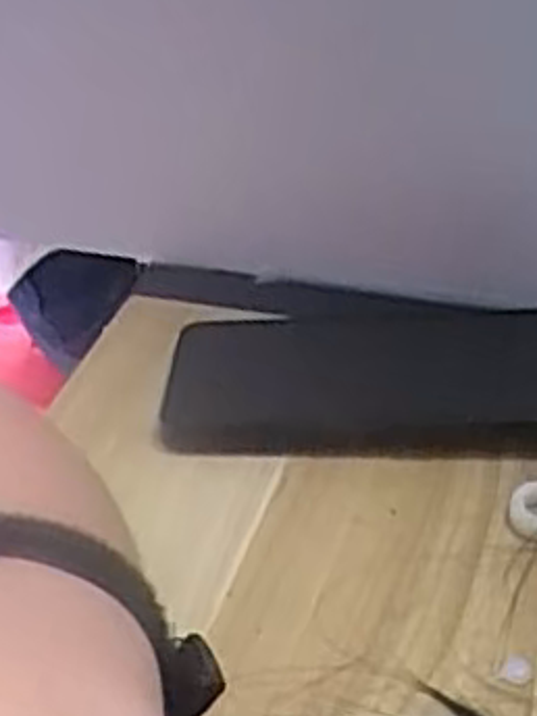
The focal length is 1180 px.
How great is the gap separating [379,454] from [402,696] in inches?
4.58

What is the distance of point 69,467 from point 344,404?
163 mm

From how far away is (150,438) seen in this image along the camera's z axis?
454 millimetres

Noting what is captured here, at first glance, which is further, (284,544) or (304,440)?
(304,440)

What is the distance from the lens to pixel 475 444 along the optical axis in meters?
0.438

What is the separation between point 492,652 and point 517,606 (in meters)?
0.021

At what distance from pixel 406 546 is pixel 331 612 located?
1.58 inches

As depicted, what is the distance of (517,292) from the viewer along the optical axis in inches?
18.76

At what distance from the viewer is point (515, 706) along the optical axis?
1.115 ft

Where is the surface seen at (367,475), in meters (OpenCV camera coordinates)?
(0.036, 0.043, 0.430)

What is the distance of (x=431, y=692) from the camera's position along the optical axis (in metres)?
0.345

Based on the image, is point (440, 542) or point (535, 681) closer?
point (535, 681)

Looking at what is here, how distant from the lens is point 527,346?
18.94 inches

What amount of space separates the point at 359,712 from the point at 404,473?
0.113m

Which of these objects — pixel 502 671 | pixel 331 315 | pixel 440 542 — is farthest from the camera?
pixel 331 315

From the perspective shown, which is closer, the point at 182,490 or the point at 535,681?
the point at 535,681

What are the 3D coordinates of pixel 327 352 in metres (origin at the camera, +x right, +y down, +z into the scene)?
(0.024, -0.002, 0.486)

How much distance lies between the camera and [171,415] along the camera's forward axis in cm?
46.0

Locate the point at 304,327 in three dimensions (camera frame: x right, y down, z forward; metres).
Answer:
(0.015, -0.012, 0.502)

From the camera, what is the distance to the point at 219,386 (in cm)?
46.9

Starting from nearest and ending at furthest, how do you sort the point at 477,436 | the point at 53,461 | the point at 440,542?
the point at 53,461 → the point at 440,542 → the point at 477,436

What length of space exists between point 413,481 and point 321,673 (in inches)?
3.79

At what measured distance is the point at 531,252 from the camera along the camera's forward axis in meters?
0.436
